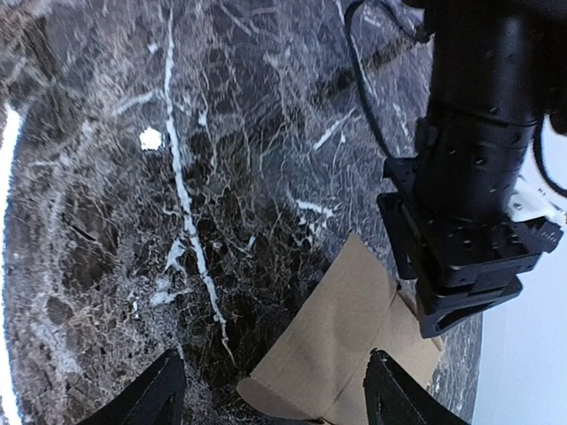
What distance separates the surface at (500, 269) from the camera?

about 11.4cm

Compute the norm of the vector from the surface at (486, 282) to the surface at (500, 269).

about 1.0cm

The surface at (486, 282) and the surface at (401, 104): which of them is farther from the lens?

the surface at (401, 104)

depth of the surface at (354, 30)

about 33.8cm

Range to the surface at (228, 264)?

about 20.2cm

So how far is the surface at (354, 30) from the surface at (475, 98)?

about 30.6cm

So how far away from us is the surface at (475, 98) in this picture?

about 10.0cm

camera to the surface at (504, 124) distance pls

about 9.9cm

